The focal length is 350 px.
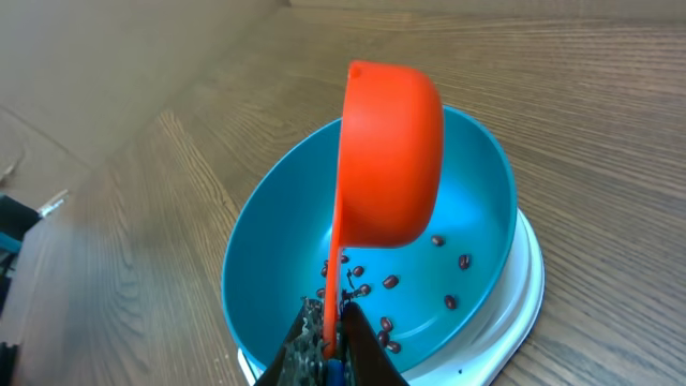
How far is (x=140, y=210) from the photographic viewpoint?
1.844 ft

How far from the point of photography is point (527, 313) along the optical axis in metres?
0.187

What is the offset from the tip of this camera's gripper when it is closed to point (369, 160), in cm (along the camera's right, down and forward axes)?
(0.8, -4.3, -0.3)

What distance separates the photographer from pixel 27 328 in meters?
0.510

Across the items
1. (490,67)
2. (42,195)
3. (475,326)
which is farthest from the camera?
(42,195)

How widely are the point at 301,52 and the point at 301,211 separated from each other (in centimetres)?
46.4

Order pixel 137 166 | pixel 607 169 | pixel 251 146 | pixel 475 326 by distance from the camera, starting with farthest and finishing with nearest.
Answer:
1. pixel 137 166
2. pixel 251 146
3. pixel 607 169
4. pixel 475 326

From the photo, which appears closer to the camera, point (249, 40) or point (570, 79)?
point (570, 79)

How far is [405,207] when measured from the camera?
96 millimetres

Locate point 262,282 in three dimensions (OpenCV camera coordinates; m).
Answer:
(-0.049, 0.058, 0.221)

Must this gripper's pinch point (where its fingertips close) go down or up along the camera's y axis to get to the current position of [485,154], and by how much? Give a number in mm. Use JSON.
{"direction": "up", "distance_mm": 54}

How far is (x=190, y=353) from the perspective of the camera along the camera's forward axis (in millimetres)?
323

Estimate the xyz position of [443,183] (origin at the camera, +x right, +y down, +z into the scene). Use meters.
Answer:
(0.068, -0.005, 0.230)

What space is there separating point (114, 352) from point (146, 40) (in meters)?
0.655

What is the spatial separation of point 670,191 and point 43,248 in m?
0.928

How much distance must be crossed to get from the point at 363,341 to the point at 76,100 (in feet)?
2.969

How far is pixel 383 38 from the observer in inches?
20.22

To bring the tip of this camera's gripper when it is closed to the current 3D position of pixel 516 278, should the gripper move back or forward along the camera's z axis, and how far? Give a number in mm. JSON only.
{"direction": "forward", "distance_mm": 90}

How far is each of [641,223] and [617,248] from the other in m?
0.021

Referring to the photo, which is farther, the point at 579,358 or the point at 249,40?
the point at 249,40

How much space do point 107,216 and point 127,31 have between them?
399 millimetres

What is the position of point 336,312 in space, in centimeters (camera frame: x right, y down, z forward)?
(-0.1, 2.7, 7.9)

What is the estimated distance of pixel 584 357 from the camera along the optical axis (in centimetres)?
18.2

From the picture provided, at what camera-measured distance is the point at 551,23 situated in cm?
35.3

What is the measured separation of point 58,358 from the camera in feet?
1.390

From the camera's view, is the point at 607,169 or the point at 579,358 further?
the point at 607,169

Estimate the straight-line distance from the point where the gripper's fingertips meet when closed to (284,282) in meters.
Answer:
0.148
